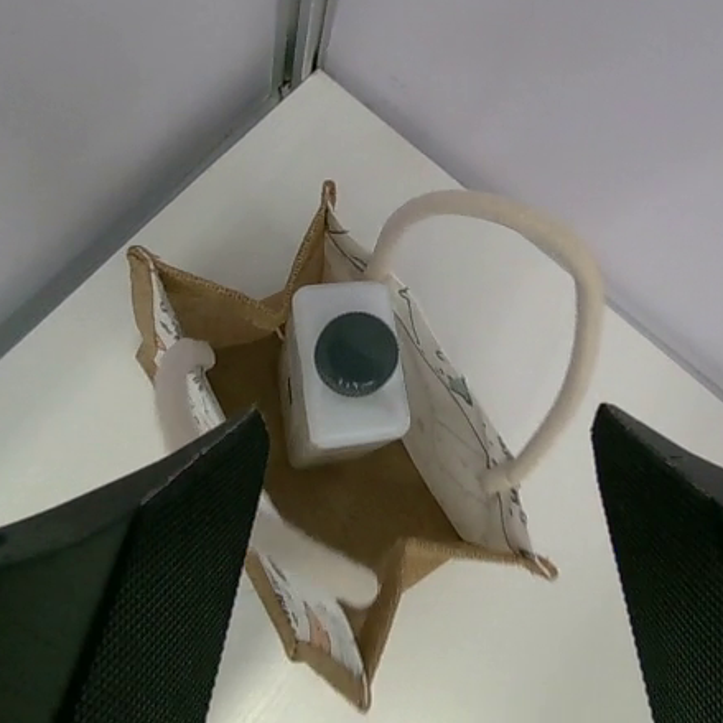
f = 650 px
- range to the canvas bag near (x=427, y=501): 0.440 metres
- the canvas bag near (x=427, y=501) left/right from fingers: left: 0.003 metres
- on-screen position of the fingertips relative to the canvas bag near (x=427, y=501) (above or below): above
